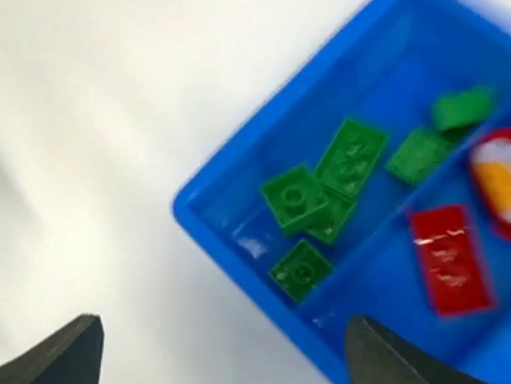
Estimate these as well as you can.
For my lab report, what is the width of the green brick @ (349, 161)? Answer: Around 0.031 m, I'd say.
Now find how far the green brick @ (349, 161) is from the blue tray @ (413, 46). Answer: It's about 0.090 m.
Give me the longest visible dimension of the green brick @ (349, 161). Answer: My estimate is 0.045 m.
